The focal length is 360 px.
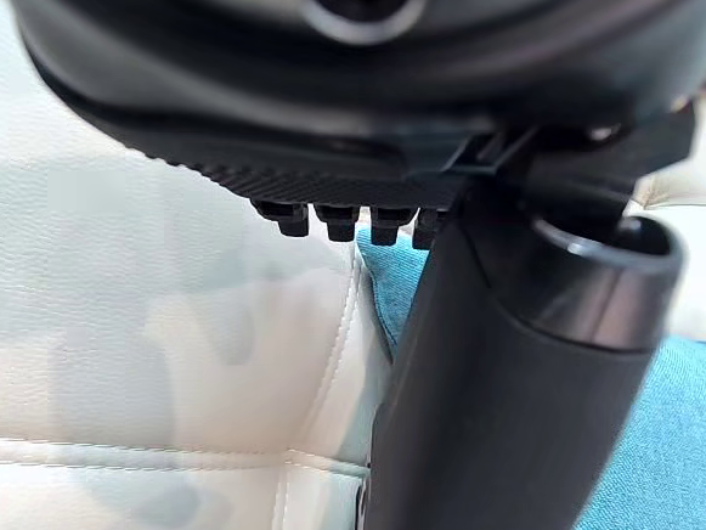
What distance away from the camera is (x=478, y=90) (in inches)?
1.69

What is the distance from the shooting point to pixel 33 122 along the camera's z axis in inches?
5.69

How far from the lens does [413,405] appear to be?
59 millimetres

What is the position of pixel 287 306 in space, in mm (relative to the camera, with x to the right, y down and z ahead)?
(-40, 26, 220)

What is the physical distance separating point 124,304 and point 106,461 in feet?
0.22

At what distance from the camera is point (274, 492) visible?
21.4cm

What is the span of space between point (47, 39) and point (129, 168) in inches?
5.27

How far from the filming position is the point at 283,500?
0.22 metres

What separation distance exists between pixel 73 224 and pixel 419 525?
0.16m

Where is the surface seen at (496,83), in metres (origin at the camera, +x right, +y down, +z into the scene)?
(0.016, -0.021, 0.042)

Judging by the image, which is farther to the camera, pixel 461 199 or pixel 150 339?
pixel 150 339

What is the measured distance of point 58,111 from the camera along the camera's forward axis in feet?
0.49

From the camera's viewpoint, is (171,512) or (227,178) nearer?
(227,178)

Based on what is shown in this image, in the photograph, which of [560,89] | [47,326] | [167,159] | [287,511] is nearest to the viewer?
[560,89]

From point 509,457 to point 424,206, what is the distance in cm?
4.9

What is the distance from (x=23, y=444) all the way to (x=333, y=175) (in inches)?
6.41

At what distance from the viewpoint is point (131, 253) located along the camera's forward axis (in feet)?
0.54

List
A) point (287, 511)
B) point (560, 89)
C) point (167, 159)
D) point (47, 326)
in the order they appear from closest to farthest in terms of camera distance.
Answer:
point (560, 89)
point (167, 159)
point (47, 326)
point (287, 511)

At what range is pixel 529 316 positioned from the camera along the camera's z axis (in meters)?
0.04

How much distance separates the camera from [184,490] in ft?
0.58

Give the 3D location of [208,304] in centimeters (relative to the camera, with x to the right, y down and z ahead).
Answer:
(-7.3, 2.0, 18.6)

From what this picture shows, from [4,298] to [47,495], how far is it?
0.08 meters

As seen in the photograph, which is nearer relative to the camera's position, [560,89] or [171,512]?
[560,89]
